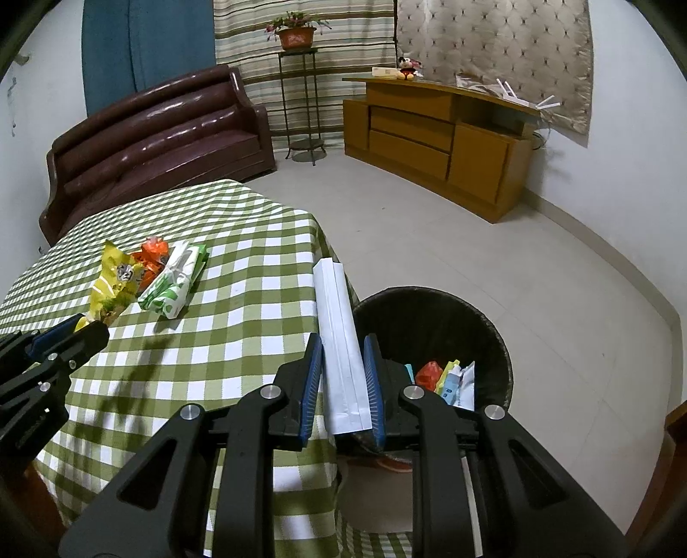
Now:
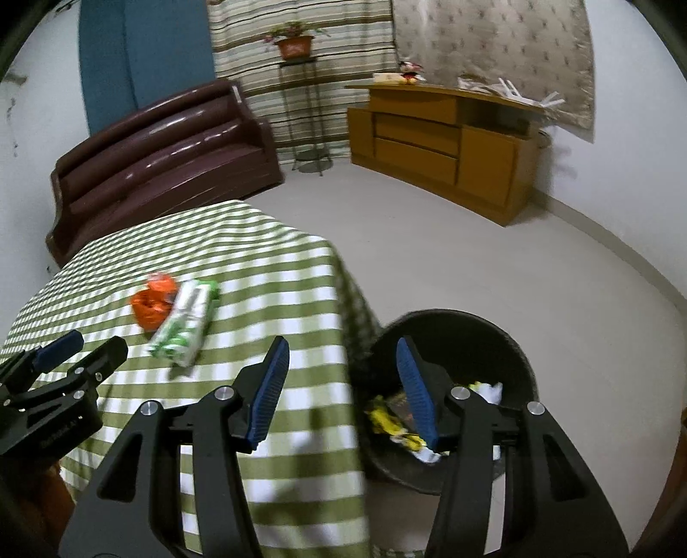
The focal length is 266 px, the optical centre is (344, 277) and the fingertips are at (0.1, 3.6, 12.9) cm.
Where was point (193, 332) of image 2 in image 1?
[181, 286]
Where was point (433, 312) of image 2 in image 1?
[412, 289]
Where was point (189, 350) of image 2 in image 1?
[176, 303]
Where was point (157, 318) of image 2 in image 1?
[149, 276]
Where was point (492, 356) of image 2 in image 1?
[469, 335]
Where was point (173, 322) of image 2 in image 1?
[163, 277]
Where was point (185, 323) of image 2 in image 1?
[174, 279]
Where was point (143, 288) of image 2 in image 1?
[137, 251]
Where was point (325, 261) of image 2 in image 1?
[307, 230]
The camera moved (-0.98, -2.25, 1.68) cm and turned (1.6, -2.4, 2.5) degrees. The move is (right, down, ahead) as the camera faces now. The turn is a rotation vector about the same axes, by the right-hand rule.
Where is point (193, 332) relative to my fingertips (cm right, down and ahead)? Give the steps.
In image 1: (181, 286)
Lens distortion: too large to triangulate
Depth ≈ 17.4 cm
Right of the camera ≈ -11.4 cm
Down from the camera ≈ 4.1 cm
From the fingertips = (right, down, depth) - fingertips = (-11.4, 4.1, 17.4) - (0.1, 3.6, 12.9) = (-11.5, 0.5, 4.5) cm
Would closing now pinch that exact spot? no
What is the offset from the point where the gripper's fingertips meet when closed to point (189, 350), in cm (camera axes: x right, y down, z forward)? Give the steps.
In image 1: (176, 303)
Lens distortion: too large to triangulate
Depth ≈ 16.7 cm
Right of the camera ≈ -11.5 cm
Down from the camera ≈ 5.4 cm
From the fingertips = (right, down, depth) - fingertips = (-11.5, 5.4, 16.7) - (0.1, 3.6, 12.9) = (-11.6, 1.8, 3.8) cm
Would closing now pinch that exact spot? no
